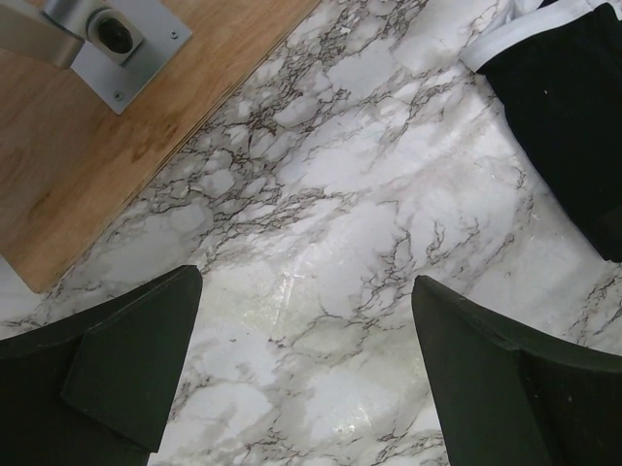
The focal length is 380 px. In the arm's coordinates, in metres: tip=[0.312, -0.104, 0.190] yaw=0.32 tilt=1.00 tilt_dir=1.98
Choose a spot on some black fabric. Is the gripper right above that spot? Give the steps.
Black fabric: pixel (556, 82)
Spot straight below the gripper: (335, 284)
Gap right in the picture ≈ 0.173 m
Gap up in the picture ≈ 0.152 m
Picture right, in the arm's axes = (cos(yaw), sin(yaw)) = (cos(0.32), sin(0.32)) = (0.949, 0.315)
Picture up, in the arm's axes = (-sin(yaw), cos(yaw)) = (-0.315, 0.949)
Move = gap right × picture right + gap up × picture up = 0.173 × (0.949, 0.315) + 0.152 × (-0.315, 0.949) = (0.116, 0.199) m
Target = tip + move = (0.312, -0.104) + (0.116, 0.199) = (0.428, 0.095) m
Distance to move = √(0.116² + 0.199²) = 0.230 m
Lined up (within 0.02 m)? 0.230 ≥ 0.02, so no
